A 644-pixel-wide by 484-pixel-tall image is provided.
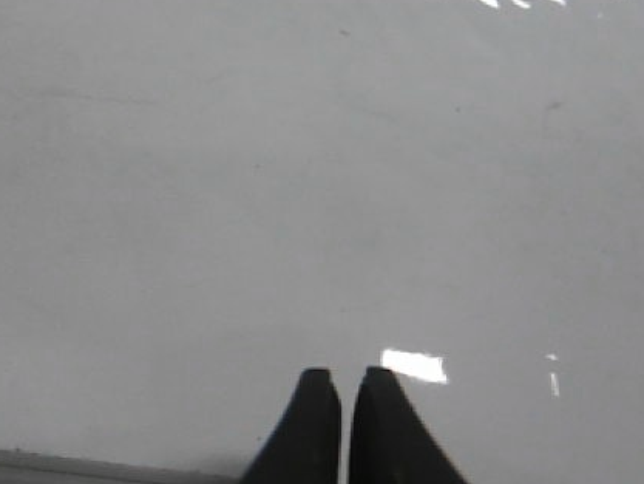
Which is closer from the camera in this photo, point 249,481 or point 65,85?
point 249,481

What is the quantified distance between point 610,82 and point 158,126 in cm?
9.2

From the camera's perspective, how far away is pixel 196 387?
0.147 meters

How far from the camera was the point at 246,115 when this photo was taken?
15.4cm

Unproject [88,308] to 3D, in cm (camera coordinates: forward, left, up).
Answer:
(15.0, 4.5, -1.3)

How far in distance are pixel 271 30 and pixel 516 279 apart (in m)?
0.071

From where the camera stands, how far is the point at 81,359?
14.8 centimetres

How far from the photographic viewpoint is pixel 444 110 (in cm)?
15.3

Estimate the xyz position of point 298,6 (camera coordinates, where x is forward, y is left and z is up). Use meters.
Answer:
(0.156, 0.005, 0.048)

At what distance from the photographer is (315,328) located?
0.487ft

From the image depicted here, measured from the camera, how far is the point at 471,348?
14.8cm

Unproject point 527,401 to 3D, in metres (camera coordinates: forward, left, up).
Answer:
(0.148, -0.040, -0.031)

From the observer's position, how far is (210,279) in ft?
0.492

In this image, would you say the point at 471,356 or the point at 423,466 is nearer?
the point at 423,466

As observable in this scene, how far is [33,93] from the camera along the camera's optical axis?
0.155 metres

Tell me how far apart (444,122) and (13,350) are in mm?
94

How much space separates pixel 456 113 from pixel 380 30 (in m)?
0.023

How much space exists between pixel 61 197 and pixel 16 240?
1.2 centimetres

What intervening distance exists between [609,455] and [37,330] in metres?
0.112

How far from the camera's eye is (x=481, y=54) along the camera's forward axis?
0.505 ft
